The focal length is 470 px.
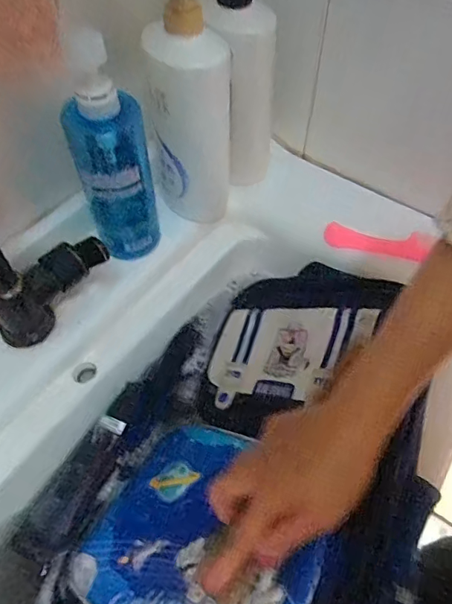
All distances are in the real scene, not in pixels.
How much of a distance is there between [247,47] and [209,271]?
27.1 centimetres

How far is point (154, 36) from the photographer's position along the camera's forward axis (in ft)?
1.374

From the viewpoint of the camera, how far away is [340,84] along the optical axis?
544mm

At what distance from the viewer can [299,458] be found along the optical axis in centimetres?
34.1

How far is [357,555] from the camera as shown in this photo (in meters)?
0.366

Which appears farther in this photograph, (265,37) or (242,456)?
(265,37)

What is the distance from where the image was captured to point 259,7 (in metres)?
0.460

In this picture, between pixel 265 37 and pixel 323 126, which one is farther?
pixel 323 126

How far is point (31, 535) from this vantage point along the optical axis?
45.6 centimetres

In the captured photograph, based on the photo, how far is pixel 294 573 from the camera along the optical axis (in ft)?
1.071

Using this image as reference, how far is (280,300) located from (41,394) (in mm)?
274

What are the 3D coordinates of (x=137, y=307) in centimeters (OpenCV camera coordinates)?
(-10.5, 0.7, 57.0)

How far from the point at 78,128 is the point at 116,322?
22.3 cm

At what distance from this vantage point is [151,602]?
38.5 centimetres

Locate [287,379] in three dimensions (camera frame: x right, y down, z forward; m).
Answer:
(0.062, 0.077, 0.474)

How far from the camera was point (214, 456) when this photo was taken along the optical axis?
0.462 metres

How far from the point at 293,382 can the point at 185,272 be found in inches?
8.53

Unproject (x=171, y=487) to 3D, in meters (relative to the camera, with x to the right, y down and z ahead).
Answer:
(-0.051, 0.176, 0.459)

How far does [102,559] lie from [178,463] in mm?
102

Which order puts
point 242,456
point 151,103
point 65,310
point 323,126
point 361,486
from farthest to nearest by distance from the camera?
point 323,126
point 65,310
point 151,103
point 242,456
point 361,486

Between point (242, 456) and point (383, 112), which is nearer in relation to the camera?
point (242, 456)

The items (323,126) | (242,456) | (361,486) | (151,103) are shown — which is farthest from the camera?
(323,126)
